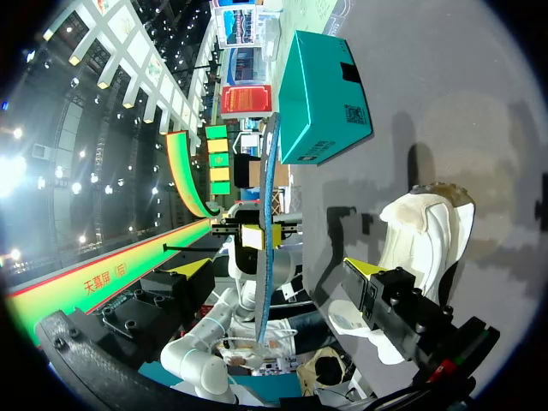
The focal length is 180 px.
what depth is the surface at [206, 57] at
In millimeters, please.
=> 6678 mm, roughly.
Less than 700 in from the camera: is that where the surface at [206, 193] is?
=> Yes.
